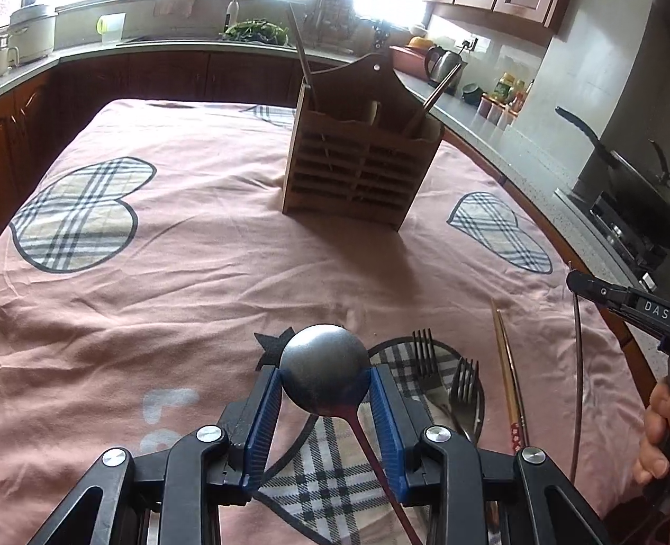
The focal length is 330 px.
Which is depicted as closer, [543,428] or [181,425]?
[181,425]

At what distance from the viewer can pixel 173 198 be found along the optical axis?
1.027 ft

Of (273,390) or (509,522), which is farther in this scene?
(273,390)

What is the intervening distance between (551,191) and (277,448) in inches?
30.00

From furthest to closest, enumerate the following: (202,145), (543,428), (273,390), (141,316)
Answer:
1. (202,145)
2. (543,428)
3. (141,316)
4. (273,390)

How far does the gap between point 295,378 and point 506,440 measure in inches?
8.40

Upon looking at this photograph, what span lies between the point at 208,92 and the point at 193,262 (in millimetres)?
1262

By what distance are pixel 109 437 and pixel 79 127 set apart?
156.6 cm

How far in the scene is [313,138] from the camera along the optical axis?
29.8 cm

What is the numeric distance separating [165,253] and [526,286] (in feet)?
1.395

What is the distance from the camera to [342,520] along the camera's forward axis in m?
0.150

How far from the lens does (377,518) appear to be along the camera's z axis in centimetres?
15.6

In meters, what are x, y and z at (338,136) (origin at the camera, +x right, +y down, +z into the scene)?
(0.005, -0.132, 0.300)

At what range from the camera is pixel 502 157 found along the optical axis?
0.673 meters

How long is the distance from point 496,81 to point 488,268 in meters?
1.391

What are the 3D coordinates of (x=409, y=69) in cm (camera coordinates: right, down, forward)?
(41.4, -111.6, 151.0)

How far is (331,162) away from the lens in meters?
0.319

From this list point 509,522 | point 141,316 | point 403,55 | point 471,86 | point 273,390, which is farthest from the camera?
point 403,55

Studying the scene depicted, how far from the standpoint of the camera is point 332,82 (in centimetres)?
31.2

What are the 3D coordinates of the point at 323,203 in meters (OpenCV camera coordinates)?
(-0.013, -0.076, 0.352)

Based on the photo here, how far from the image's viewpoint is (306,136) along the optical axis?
11.63 inches

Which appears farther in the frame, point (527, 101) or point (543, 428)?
point (527, 101)

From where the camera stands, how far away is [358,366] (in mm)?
115
